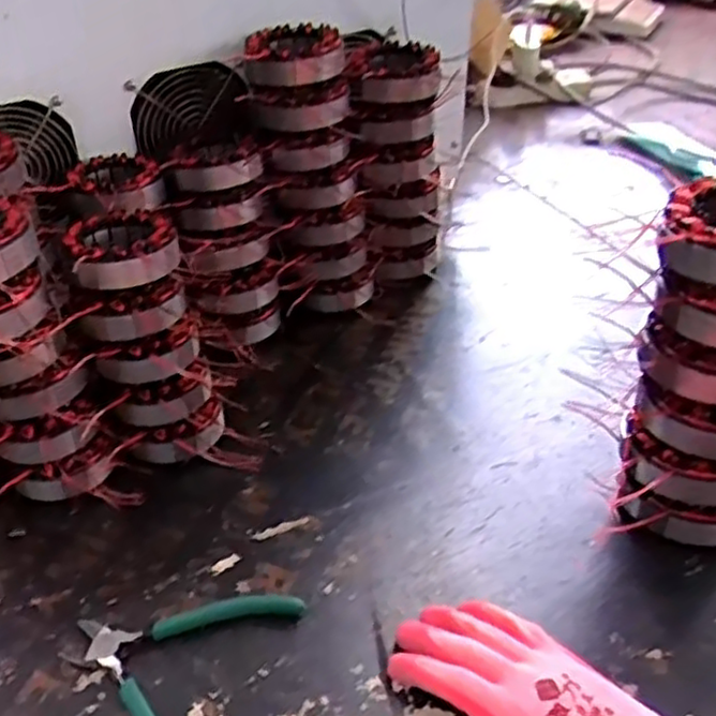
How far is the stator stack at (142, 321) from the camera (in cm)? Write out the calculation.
Opposite edges: (108, 214), (174, 463)
True size: about 20.4 cm
Size in the image = sqrt((174 - 108)^2 + (463 - 214)^2) = 258 px
Focal length: about 750 px
Distance from the camera = focal length * true size / size in the image = 750 * 20.4 / 258 = 59.3 cm
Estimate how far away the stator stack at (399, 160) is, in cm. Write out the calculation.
Opposite edges: (393, 41), (393, 281)
True size: about 24.7 cm
Size in the image = 281 - 41 = 240 px
Distance from the camera = focal length * true size / size in the image = 750 * 24.7 / 240 = 77.2 cm
